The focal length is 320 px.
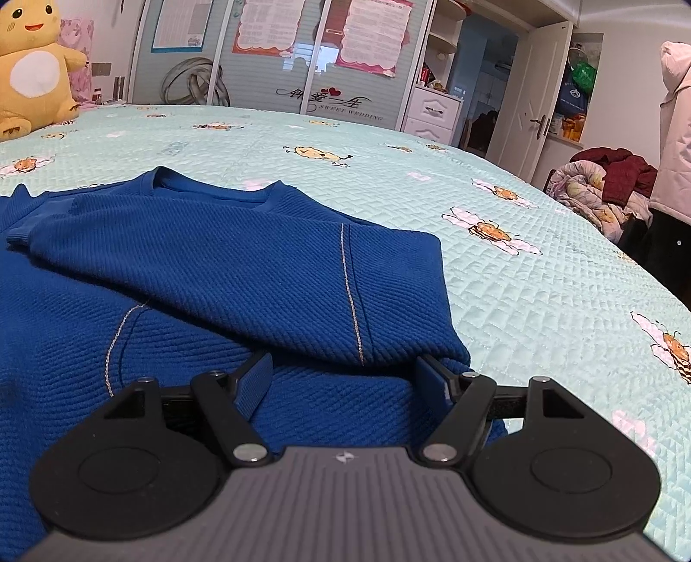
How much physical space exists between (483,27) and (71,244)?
12.271ft

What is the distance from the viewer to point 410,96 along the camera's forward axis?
197.7cm

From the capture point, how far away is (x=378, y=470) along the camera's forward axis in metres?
0.053

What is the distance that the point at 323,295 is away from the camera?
19.2 cm

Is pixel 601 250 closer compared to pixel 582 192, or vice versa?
pixel 601 250

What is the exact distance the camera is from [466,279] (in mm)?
274

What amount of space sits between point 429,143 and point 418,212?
98.2cm

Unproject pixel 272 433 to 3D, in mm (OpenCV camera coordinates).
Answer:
(-28, 56, 109)

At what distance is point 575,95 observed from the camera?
177.2cm

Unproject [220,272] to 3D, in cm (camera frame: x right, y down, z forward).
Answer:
(-7.9, -0.7, 19.0)

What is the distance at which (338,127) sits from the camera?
3.317 feet

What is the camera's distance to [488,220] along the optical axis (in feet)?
1.514

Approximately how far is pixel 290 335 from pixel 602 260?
611 mm

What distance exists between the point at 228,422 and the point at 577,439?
0.261 ft

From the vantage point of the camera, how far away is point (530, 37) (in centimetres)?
204.2

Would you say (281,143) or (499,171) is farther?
(499,171)

